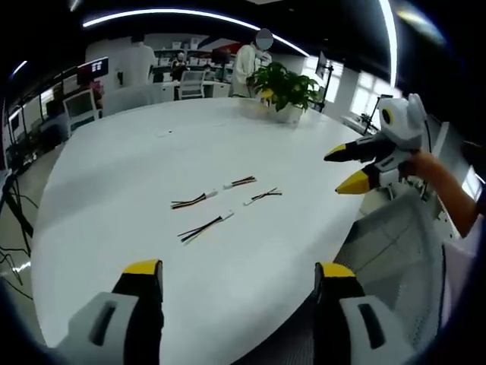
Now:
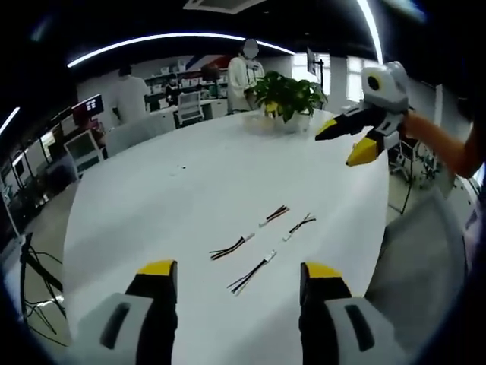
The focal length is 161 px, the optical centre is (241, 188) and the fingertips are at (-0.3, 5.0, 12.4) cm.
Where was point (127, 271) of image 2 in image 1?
[94, 212]
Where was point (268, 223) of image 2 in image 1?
[233, 187]
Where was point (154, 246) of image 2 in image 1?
[124, 193]
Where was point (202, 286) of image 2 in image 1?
[155, 230]
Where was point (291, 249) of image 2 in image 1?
[250, 214]
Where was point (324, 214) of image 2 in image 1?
[291, 192]
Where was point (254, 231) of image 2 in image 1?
[217, 191]
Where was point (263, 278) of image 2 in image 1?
[215, 233]
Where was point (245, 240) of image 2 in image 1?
[206, 197]
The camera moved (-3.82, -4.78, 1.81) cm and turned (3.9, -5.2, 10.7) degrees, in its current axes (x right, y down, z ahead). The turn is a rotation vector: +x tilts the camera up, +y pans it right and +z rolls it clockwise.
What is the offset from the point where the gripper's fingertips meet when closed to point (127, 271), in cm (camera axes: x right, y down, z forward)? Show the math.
In image 1: (94, 212)
Lens distortion: too large to triangulate
Depth ≈ 21.6 cm
Right of the camera ≈ -21.7 cm
Down from the camera ≈ 15.7 cm
Offset = (right, down, depth) - fingertips = (-21.7, 15.7, 21.6) - (-0.3, 5.0, 12.4) = (-21.4, 10.7, 9.2) cm
Between the fingers? no
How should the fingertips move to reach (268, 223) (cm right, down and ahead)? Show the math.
In image 1: (233, 187)
Lens distortion: small
With the camera's turn undone = (233, 187) rotated by (-3.9, 5.2, -10.7) degrees = (249, 198)
Shift in y = 198 - 223 = -25 px
Pixels from centre = 198 - 188 = 10 px
Depth = (focal length * move down - pixels from centre * move ahead) / shift = (161 * (-4.78) - 10 * 1.81) / (-25) = (-769.58 - 18.1) / (-25) = -787.68 / (-25) = 31.5 cm
Right of the camera ≈ 5.4 cm
Down from the camera ≈ 7.0 cm
Offset = (right, down, depth) - fingertips = (5.4, 7.0, 31.5) - (-0.3, 5.0, 12.4) = (5.7, 2.0, 19.1) cm
Between the fingers? no
